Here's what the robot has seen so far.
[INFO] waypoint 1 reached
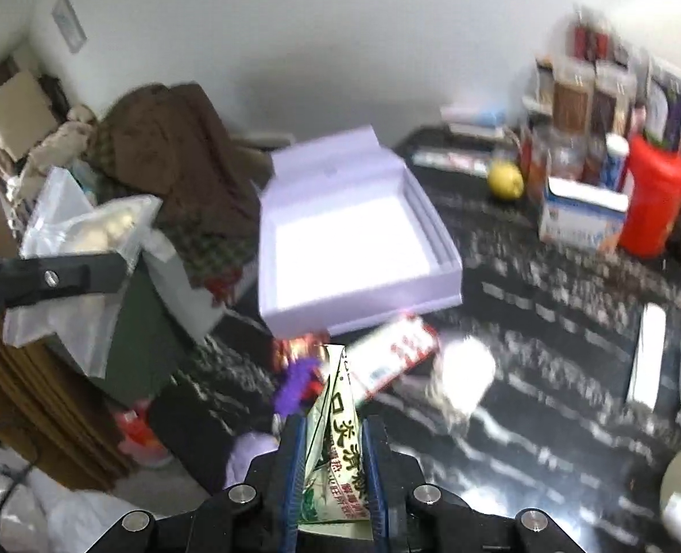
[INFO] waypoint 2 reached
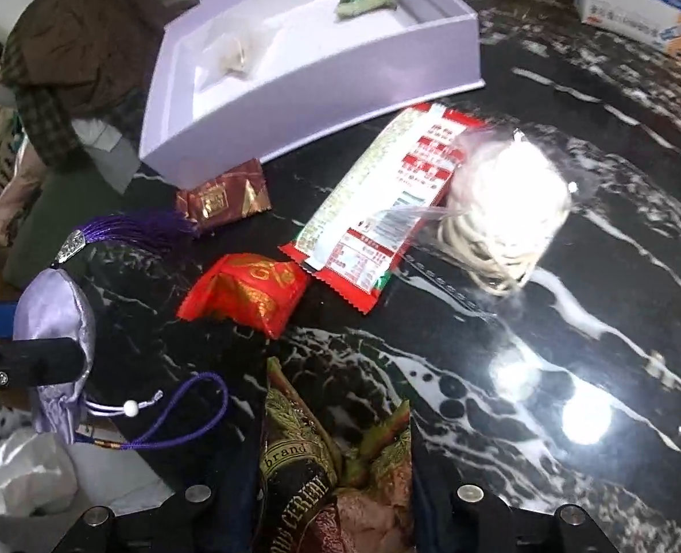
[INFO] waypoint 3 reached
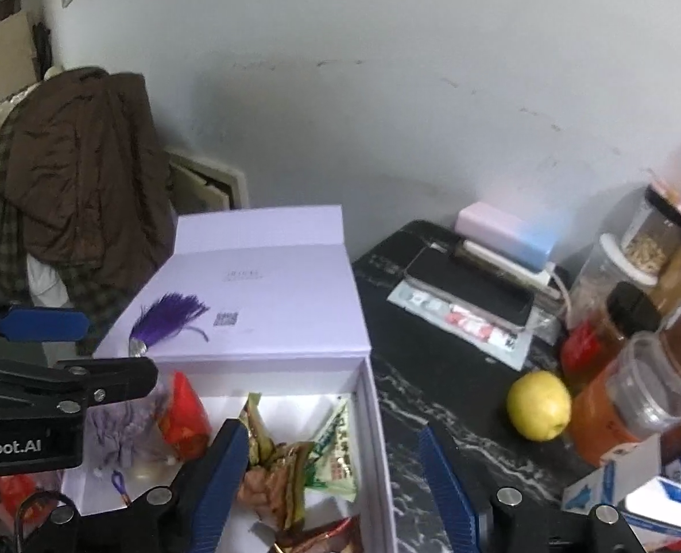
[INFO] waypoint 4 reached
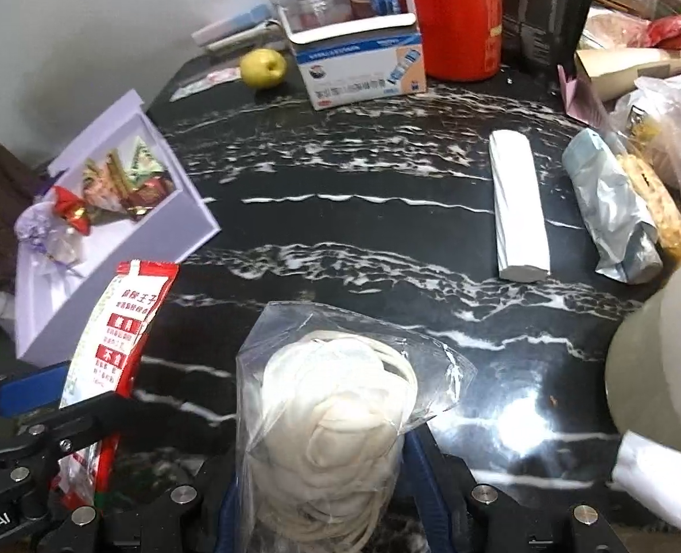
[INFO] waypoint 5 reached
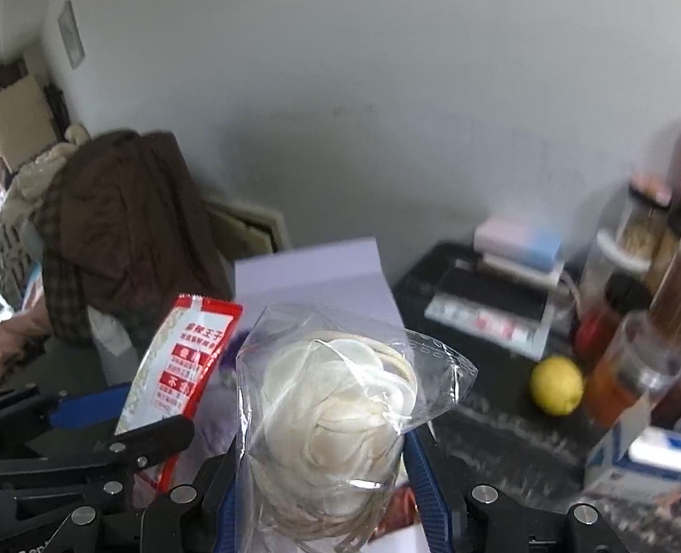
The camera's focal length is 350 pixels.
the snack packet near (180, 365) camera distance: 17.2 centimetres
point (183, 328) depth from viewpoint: 18.7 centimetres
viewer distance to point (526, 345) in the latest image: 36.5 centimetres
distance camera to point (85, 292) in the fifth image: 63.6 centimetres
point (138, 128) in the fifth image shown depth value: 113.5 centimetres
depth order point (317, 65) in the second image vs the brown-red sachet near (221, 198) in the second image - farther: The brown-red sachet near (221, 198) in the second image
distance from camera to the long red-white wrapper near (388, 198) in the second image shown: 17.9 centimetres
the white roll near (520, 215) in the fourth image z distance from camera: 21.0 centimetres
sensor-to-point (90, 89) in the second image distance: 56.8 centimetres
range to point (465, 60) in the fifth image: 37.2 centimetres
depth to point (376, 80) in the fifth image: 47.5 centimetres
